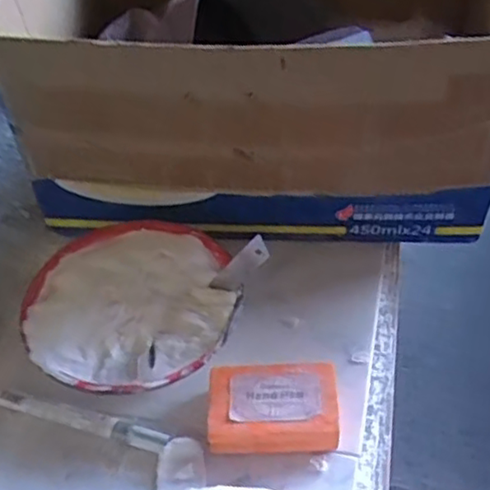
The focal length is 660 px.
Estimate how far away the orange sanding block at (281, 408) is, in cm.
48.2
